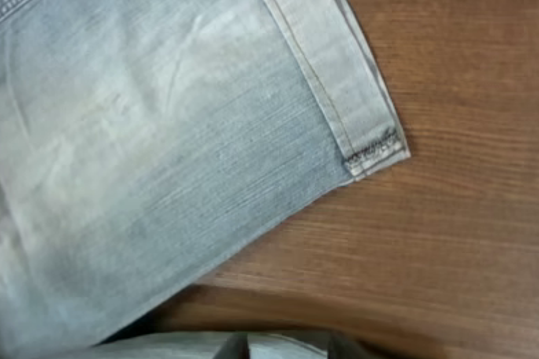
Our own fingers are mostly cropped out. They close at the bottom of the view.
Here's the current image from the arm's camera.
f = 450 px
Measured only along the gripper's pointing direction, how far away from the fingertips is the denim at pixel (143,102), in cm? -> ~19.8 cm
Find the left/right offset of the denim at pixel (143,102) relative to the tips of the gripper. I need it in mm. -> 97 mm left
